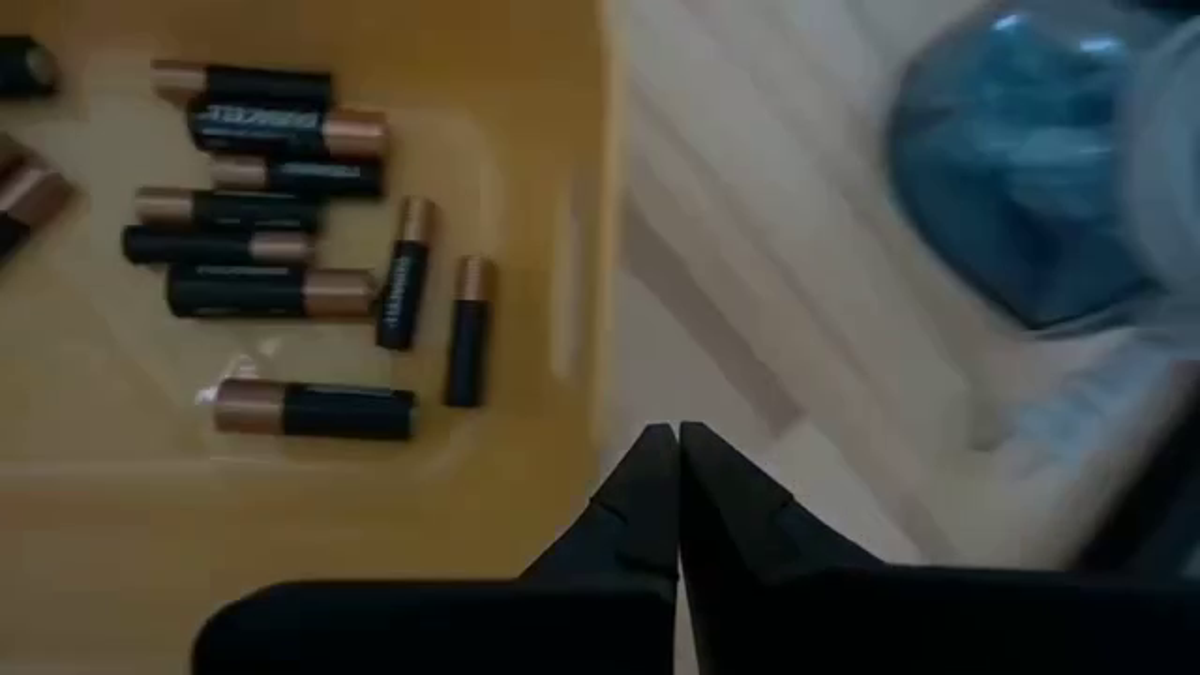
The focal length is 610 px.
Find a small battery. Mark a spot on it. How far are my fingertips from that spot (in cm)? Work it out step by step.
Where the fingertips would meet: at (664, 446), depth: about 10.9 cm
Small battery: at (319, 179), depth: about 17.0 cm
Ahead = object depth - fingertip depth = 17.0 - 10.9 = 6.1 cm
Right of the fingertips: about -9.0 cm
Down from the fingertips: about -6.4 cm
Distance = sqrt(ahead^2 + right^2 + down^2) = sqrt(6.1^2 + (-9.0)^2 + (-6.4)^2) = 12.6 cm
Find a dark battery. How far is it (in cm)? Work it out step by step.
Location: (269, 130)
Edge pixels: (191, 125), (387, 136)
Size in the image = sqrt((387 - 191)^2 + (136 - 125)^2) = 196 px
True size: about 5.1 cm
Depth = focal length * true size / size in the image = 610 * 5.1 / 196 = 15.9 cm
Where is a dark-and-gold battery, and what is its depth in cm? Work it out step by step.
Location: (259, 405)
Edge pixels: (214, 404), (414, 415)
Size in the image = sqrt((414 - 214)^2 + (415 - 404)^2) = 200 px
True size: about 5.1 cm
Depth = focal length * true size / size in the image = 610 * 5.1 / 200 = 15.6 cm
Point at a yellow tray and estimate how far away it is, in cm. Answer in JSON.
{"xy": [164, 514], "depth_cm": 16.0}
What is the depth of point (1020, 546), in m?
0.22
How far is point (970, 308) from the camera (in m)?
0.23
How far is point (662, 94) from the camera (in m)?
0.20
